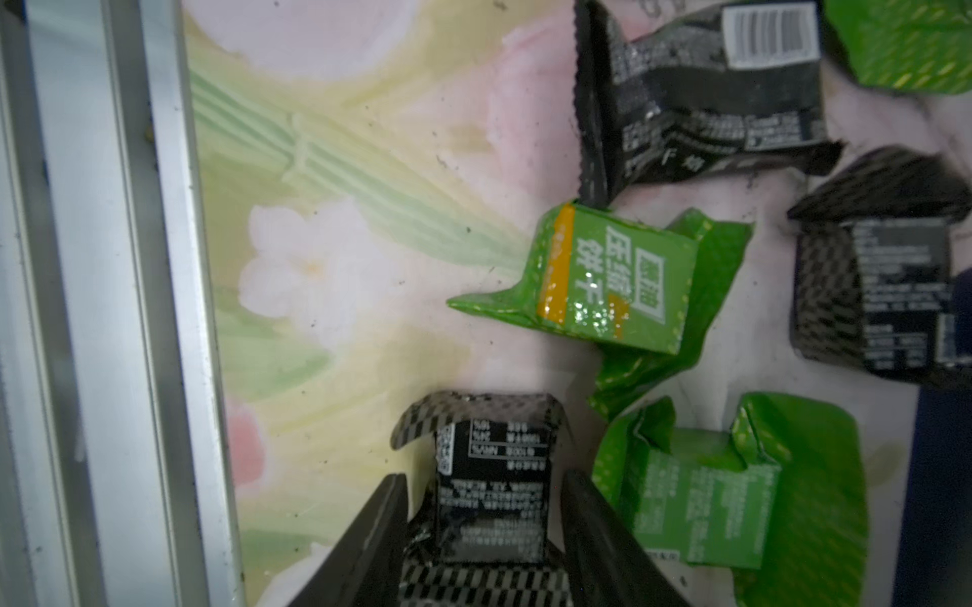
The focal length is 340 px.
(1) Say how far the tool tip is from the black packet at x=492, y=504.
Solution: Approx. 0.4 cm.
